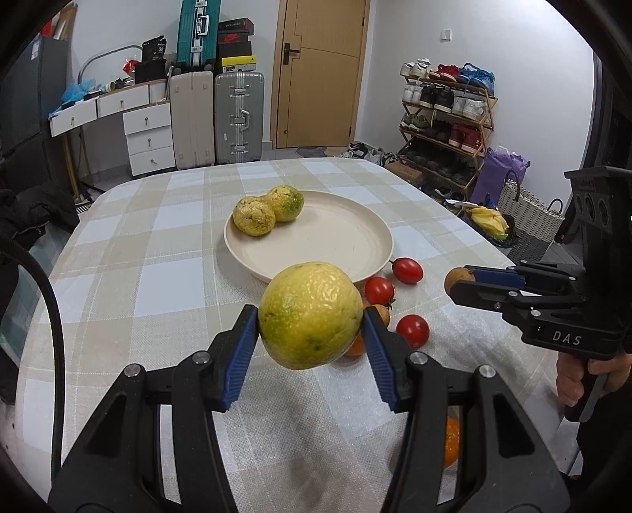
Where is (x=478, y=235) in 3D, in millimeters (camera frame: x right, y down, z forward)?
(375, -27, 445)

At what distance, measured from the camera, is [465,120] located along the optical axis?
1.336 m

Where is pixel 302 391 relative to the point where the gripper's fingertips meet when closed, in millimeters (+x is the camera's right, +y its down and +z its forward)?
(-6, 90, 55)

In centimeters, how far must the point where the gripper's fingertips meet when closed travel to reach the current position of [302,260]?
19.1

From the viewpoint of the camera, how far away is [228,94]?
1.772 metres

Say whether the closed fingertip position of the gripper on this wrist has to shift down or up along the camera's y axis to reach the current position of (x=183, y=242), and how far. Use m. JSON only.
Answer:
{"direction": "up", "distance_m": 0.042}

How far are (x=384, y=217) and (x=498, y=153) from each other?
59.42 inches

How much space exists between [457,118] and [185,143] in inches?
93.65

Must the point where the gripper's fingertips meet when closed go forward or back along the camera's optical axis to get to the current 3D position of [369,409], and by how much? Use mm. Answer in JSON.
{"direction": "forward", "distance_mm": 42}

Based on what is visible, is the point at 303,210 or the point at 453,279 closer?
the point at 453,279

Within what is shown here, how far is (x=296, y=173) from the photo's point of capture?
597mm

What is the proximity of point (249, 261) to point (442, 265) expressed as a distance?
0.292 meters

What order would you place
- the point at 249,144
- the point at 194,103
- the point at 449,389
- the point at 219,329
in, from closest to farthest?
the point at 449,389, the point at 219,329, the point at 194,103, the point at 249,144

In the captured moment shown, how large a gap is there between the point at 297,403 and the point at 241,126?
7.651 ft

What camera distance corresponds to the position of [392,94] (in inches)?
89.71

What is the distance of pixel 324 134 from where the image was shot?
115.66 inches

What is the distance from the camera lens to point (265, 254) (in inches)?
12.76

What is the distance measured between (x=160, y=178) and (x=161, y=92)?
1811mm

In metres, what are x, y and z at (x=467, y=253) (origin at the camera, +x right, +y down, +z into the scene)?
(0.293, 0.010, 0.382)

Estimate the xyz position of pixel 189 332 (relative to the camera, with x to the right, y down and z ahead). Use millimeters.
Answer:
(-124, 87, 219)

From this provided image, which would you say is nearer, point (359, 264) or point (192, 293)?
point (192, 293)

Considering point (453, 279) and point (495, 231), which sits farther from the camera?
point (495, 231)

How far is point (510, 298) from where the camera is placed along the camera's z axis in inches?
4.66

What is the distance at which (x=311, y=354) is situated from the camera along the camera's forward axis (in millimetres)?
104

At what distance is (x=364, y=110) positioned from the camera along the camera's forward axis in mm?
2859

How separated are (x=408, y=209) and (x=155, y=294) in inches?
19.43

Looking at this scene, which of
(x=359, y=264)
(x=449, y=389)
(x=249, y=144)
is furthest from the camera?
(x=249, y=144)
